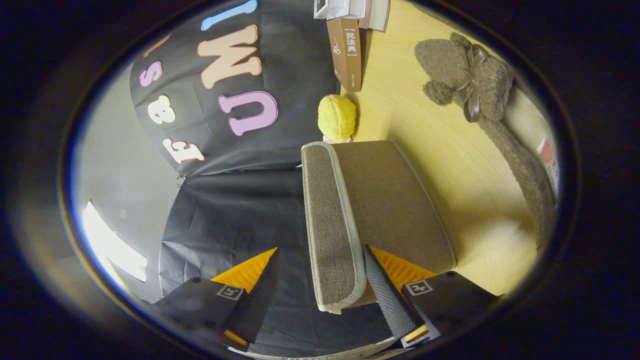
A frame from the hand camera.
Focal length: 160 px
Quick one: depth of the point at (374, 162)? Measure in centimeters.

23.0 cm

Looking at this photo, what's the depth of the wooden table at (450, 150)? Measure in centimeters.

16.7 cm

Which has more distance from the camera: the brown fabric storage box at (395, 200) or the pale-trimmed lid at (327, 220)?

The brown fabric storage box

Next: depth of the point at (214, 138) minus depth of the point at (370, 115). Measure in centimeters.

43.9 cm

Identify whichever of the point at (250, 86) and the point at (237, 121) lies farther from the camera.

The point at (237, 121)

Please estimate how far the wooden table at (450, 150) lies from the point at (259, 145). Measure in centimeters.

99.5 cm

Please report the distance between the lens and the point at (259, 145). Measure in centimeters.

94.3 cm

